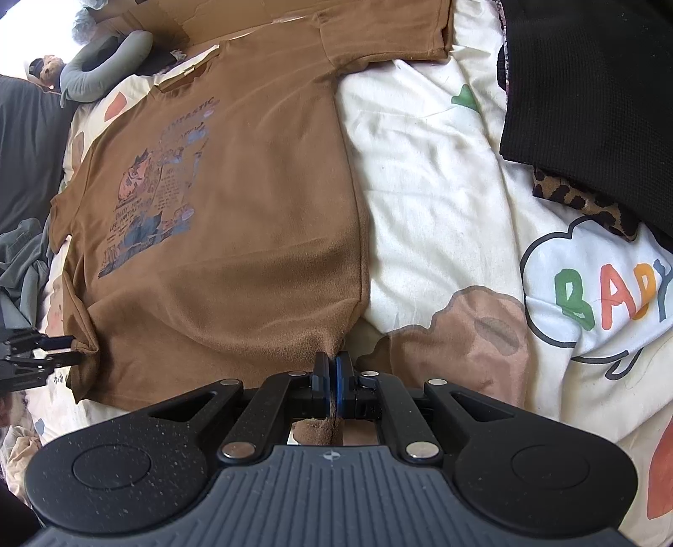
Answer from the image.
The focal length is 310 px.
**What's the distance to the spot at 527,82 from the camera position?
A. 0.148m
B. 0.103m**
A

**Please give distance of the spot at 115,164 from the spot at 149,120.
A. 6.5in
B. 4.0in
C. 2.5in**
B

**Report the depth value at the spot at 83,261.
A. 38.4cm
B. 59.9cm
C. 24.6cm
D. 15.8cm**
A

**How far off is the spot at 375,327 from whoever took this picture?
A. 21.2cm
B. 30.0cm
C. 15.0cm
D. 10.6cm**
A

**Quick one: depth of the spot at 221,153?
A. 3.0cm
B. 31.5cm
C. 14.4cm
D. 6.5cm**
B

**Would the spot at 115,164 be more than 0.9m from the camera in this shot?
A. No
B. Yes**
A

